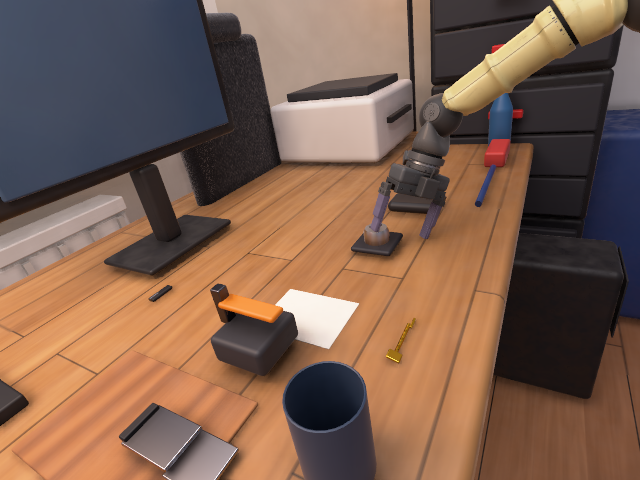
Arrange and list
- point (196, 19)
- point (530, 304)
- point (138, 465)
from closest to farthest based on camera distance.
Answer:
point (138, 465) < point (196, 19) < point (530, 304)

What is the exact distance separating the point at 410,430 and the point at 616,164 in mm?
1314

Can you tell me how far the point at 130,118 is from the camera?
76.5cm

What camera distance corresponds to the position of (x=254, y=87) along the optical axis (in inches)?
50.43

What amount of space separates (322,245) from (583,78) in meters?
0.951

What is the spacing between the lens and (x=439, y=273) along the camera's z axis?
65.7 centimetres

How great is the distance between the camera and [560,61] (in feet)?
3.526

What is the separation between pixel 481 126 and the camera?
1258 mm

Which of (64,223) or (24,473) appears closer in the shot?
(24,473)

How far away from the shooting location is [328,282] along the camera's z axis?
2.250 feet

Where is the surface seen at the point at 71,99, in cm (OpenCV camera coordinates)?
(-44.8, -25.3, 66.6)

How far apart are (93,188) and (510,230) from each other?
2.348 metres

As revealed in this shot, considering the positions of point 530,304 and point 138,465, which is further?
point 530,304

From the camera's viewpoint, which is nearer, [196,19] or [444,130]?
[444,130]

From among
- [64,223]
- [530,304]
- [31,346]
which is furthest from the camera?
[64,223]

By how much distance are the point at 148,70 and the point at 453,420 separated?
2.787 feet

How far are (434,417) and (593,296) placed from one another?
0.881 m

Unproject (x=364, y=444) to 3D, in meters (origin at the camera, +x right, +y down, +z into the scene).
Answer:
(0.039, 0.181, 0.326)

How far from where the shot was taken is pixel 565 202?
1244 mm

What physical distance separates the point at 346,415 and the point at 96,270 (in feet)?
2.462

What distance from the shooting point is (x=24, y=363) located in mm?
615

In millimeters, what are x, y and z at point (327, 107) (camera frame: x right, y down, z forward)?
(25, -438, 1222)

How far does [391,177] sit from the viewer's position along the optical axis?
0.701 m
